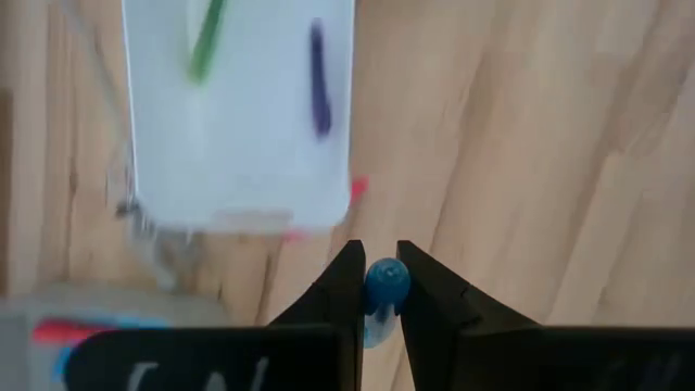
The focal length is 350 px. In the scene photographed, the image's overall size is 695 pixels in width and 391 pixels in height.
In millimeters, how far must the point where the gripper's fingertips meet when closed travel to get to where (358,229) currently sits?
214

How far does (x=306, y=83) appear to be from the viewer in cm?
29.1

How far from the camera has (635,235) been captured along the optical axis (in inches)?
13.31

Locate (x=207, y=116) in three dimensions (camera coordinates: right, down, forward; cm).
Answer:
(-11.8, -6.8, 29.1)

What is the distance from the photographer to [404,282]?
83 millimetres

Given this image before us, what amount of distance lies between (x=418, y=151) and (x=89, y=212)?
29.4cm

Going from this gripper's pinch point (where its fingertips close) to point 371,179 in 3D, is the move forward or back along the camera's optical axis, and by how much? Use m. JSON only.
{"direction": "forward", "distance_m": 0.205}

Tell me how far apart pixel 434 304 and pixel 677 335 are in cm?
3.9

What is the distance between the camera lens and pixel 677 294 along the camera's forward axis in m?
0.354

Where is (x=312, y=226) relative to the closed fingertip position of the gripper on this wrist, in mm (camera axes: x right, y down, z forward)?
(-36, 0, 128)

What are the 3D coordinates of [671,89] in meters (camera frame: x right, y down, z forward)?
(0.287, -0.097, 0.311)

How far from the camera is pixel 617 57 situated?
11.91 inches

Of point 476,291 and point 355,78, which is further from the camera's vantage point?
point 355,78

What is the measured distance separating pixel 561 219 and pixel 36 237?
0.479 metres

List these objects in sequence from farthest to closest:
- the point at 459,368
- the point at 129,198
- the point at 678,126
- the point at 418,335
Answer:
the point at 678,126
the point at 129,198
the point at 418,335
the point at 459,368

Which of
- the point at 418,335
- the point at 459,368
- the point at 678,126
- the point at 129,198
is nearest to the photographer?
the point at 459,368

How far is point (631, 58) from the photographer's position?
0.995ft

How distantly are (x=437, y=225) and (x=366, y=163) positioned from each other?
8.8 cm

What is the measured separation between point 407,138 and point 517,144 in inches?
3.94

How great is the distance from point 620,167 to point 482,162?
0.434ft

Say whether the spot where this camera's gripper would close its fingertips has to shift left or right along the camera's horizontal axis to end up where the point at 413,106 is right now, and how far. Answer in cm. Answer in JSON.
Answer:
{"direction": "right", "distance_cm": 4.4}

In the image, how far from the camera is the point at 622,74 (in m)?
0.306

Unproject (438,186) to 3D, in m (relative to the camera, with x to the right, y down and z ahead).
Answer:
(0.080, -0.011, 0.318)

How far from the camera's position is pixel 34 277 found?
12.35 inches

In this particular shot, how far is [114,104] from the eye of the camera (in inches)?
11.46

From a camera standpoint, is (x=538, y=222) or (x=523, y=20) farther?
(x=538, y=222)

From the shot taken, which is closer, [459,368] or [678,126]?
[459,368]
